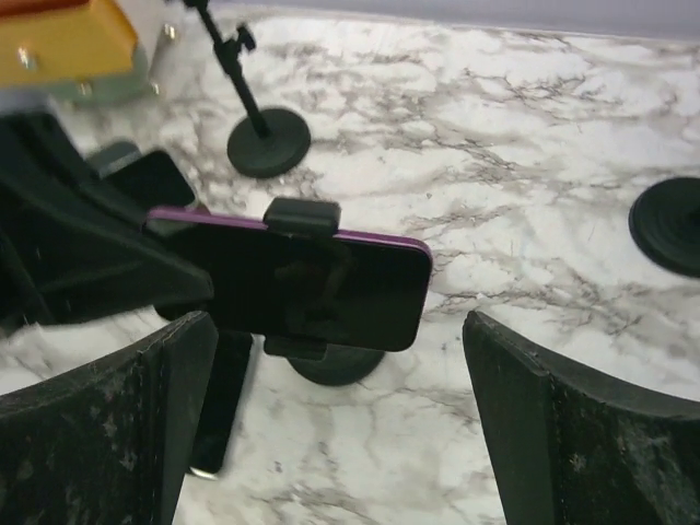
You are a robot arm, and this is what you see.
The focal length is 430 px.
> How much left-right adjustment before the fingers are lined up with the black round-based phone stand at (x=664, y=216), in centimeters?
32.0 cm right
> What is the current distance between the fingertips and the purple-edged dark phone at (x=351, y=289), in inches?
2.7 in
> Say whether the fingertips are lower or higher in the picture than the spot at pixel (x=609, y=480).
higher
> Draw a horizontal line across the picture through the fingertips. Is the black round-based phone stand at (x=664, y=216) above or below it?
above
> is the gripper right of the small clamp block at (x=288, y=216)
yes
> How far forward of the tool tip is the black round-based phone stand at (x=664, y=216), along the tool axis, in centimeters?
23.1 cm
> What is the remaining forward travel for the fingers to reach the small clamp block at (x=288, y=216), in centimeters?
6.4 cm
